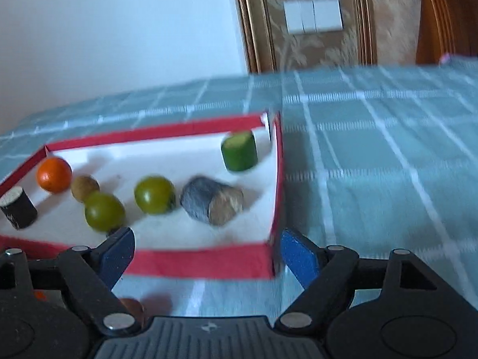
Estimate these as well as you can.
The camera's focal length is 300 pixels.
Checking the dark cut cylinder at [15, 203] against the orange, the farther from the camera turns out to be the orange.
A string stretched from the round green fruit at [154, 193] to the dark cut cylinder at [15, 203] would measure six inches.
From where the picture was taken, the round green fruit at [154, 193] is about ten inches away.
